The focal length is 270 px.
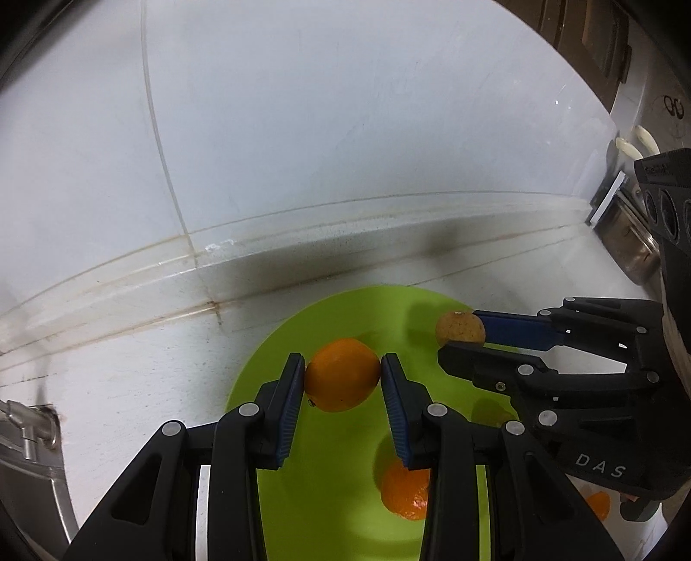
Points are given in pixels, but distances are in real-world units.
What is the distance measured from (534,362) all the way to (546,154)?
279mm

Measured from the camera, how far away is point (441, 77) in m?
0.121

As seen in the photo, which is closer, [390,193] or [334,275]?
[390,193]

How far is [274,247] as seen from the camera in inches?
7.06

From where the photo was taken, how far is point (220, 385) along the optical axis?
0.518ft

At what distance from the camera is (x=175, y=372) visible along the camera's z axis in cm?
15.7

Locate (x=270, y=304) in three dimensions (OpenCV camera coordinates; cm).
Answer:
(-5.6, 0.9, 20.1)

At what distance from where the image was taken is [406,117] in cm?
14.2

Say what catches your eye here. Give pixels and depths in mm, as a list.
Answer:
- lime green plate [367,315]: 182 mm
- small tangerine [404,490]: 101 mm
- brown fruit [460,329]: 128 mm
- white tiled wall [346,151]: 151 mm

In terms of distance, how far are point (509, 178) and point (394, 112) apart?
17.3 centimetres

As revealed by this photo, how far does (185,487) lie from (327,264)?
18.1 centimetres

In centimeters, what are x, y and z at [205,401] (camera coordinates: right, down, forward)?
(-9.1, 7.2, 14.9)

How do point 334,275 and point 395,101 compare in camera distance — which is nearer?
point 395,101

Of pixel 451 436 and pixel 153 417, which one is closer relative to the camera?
pixel 451 436

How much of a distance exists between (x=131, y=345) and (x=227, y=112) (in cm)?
18.5

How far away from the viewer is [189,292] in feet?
0.569

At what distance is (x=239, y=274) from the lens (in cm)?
18.2

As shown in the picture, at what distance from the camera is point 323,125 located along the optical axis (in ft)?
0.431
